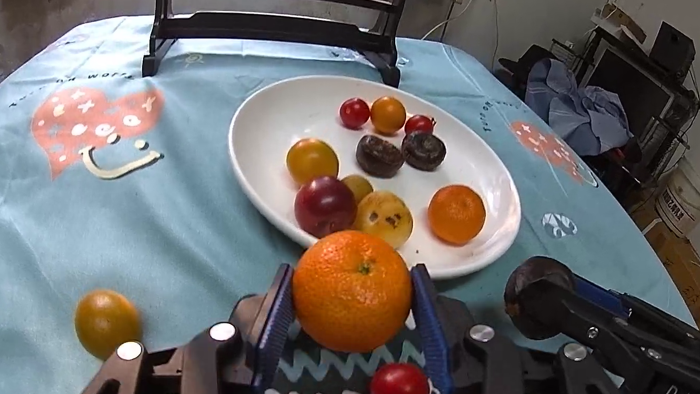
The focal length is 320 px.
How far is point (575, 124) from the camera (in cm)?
87.5
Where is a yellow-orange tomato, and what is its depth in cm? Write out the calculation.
Location: (313, 161)
Opposite edges: (287, 167), (335, 153)
Size in the image = √((335 - 287)² + (167 - 153)²) = 50 px
True size ≈ 3.6 cm
Depth = focal length · true size / size in the image = 320 · 3.6 / 50 = 23.0 cm
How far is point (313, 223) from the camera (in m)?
0.195
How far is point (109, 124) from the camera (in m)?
0.241
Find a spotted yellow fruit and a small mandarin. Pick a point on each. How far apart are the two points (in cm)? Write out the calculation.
Spotted yellow fruit: at (384, 218), depth ≈ 19.8 cm
Small mandarin: at (457, 214), depth ≈ 22.5 cm
Difference in the image plane ≈ 5.6 cm
Depth difference = 22.5 - 19.8 = 2.7 cm
Total distance = √(difference in the image plane² + depth difference²) = √(5.6² + 2.7²) = 6.2 cm
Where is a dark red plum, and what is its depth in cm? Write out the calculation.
Location: (325, 206)
Opposite edges: (294, 216), (353, 196)
Size in the image = √((353 - 294)² + (216 - 196)²) = 62 px
True size ≈ 3.9 cm
Depth = focal length · true size / size in the image = 320 · 3.9 / 62 = 20.1 cm
